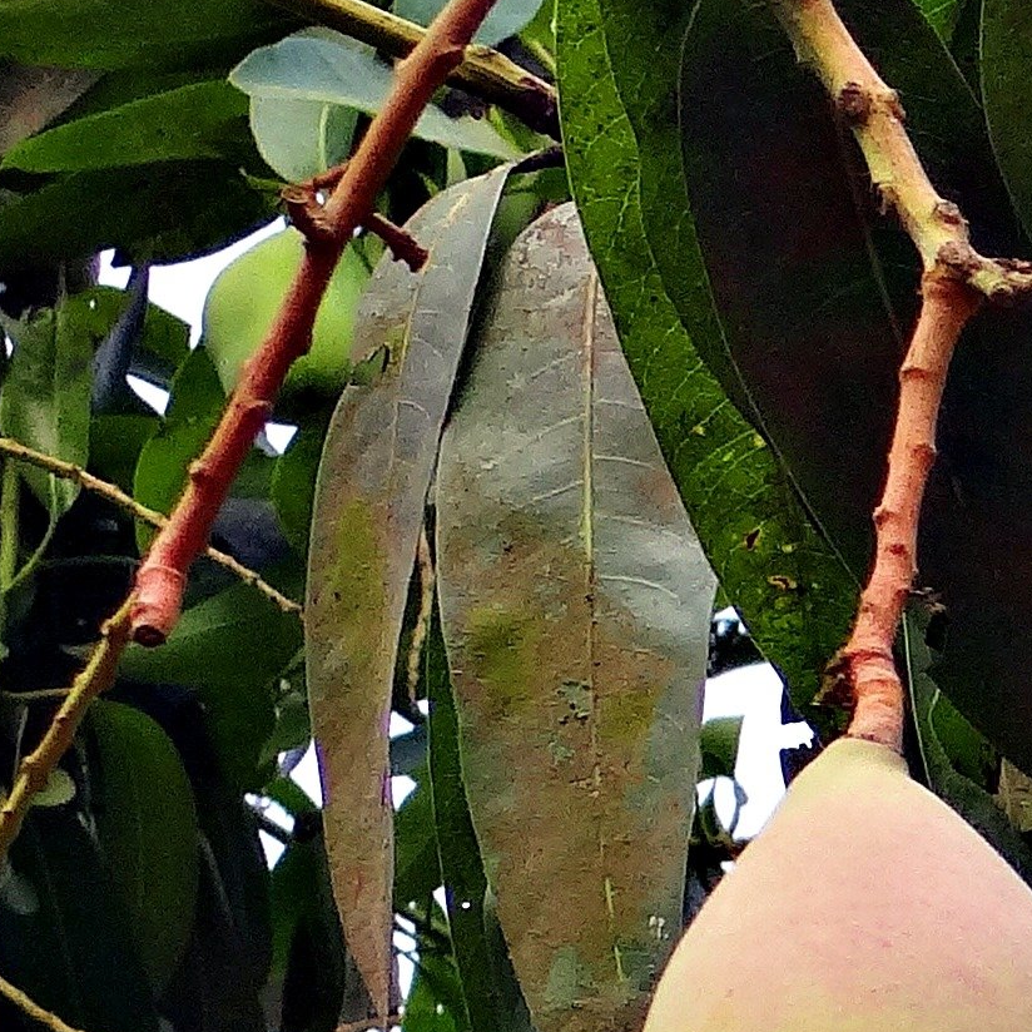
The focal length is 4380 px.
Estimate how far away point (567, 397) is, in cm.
78.5
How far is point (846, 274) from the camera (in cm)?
69.8
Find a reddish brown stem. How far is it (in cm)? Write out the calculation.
Position in the image: (902, 511)
Opposite edges: (862, 734), (949, 264)
Size in the image = √((949 − 862)² + (734 − 264)²) = 478 px
True size ≈ 6.4 cm
Depth = focal length × true size ÷ size in the image = 4380 × 6.4 ÷ 478 = 58.6 cm
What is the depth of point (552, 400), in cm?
78.5
